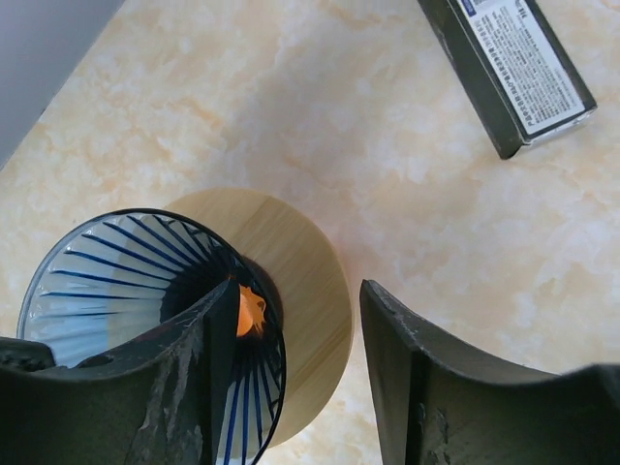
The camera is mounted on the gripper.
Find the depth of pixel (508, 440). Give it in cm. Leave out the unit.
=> 5.0
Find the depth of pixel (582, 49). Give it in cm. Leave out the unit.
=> 27.8
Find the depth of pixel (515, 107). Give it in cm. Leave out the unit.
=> 24.7
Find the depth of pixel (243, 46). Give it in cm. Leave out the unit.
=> 33.8
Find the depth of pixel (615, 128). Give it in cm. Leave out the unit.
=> 26.9
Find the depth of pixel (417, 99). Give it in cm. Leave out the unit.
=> 30.1
